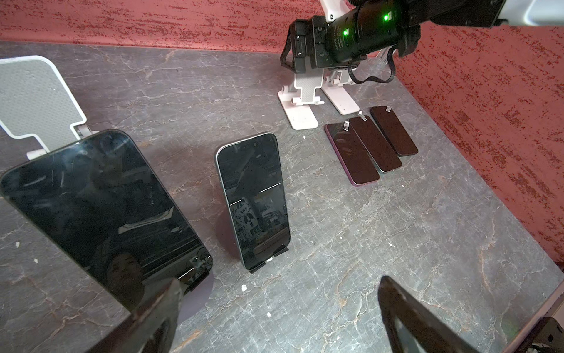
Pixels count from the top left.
Between the smaller phone near 382,153 and the dark phone near 351,152, the distance is 9 cm.
The physical length of the dark phone near 351,152 comes to roughly 14 cm.
